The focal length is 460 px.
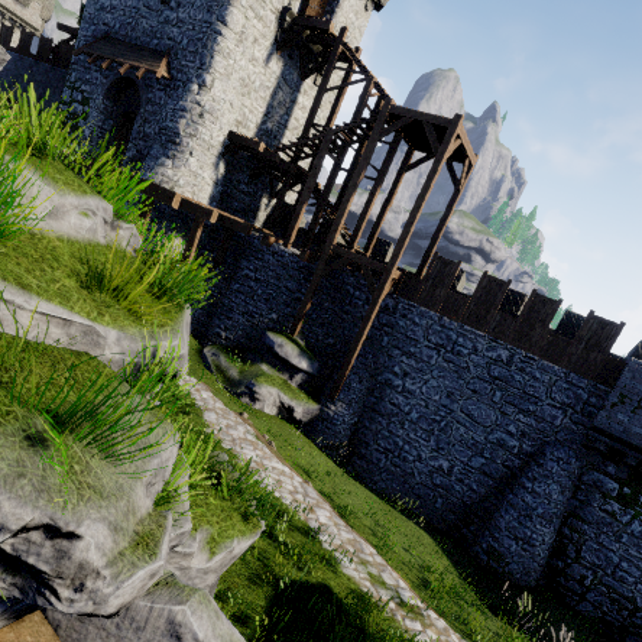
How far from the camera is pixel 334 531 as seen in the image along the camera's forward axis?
34.2ft

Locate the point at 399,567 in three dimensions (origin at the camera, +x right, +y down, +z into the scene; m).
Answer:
(2.12, 6.69, 11.97)

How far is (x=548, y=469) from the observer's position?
1640 centimetres

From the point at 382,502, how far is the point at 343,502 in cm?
324

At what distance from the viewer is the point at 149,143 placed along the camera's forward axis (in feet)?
72.2

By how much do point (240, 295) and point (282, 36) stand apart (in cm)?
1235

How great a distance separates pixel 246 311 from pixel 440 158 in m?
10.2

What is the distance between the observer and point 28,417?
2559 millimetres

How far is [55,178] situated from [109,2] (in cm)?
2439

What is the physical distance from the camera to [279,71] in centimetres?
2387

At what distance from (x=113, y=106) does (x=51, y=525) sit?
26.4 metres

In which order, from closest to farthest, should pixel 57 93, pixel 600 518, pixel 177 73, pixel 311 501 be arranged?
pixel 311 501
pixel 600 518
pixel 177 73
pixel 57 93

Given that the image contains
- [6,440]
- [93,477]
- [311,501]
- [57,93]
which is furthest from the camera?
[57,93]

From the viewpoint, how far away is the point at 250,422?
15.4 m

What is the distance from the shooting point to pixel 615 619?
15691 millimetres

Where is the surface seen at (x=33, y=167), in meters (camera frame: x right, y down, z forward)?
(-2.89, -1.52, 4.71)

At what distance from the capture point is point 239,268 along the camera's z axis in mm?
22222

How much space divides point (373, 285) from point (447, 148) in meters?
5.72

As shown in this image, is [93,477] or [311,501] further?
[311,501]

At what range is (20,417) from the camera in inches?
99.1

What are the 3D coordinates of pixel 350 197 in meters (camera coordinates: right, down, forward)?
(1.20, -5.02, 19.92)

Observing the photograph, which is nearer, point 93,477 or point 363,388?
point 93,477
